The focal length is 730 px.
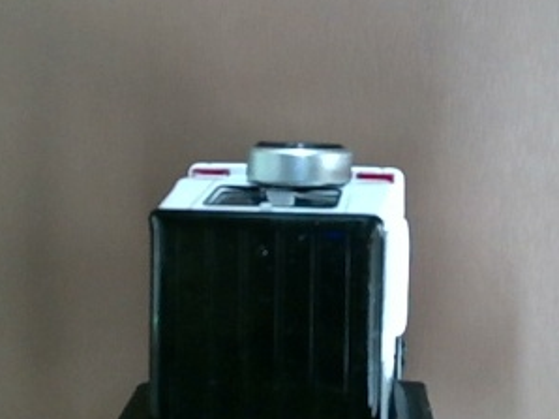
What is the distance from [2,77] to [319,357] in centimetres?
11.2

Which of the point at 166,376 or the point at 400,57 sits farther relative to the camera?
the point at 400,57

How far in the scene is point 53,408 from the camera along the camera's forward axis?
190mm

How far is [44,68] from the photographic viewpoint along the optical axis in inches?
7.11

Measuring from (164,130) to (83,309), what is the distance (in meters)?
0.05

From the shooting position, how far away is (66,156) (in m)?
0.18

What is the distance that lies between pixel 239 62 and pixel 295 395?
0.08 metres

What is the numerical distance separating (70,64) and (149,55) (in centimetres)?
2.0

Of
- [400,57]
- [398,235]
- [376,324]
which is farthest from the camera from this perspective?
[400,57]

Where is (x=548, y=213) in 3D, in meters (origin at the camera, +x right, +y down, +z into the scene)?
(0.062, 0.001, 0.165)

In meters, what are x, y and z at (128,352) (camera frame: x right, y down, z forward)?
(-0.037, 0.035, 0.185)

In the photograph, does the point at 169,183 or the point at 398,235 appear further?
the point at 169,183

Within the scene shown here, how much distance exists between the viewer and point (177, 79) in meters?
0.17

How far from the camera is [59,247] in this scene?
185 millimetres

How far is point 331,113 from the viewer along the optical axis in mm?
170

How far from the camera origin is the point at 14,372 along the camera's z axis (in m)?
0.19

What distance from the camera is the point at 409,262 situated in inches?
6.73

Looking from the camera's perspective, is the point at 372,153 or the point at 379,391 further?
the point at 372,153

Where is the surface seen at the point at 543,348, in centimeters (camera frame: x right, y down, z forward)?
(6.1, 3.2, 16.8)

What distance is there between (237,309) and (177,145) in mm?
65

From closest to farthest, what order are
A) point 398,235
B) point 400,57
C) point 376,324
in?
point 376,324 → point 398,235 → point 400,57

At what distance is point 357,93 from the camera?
0.17m

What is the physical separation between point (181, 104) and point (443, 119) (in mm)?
63
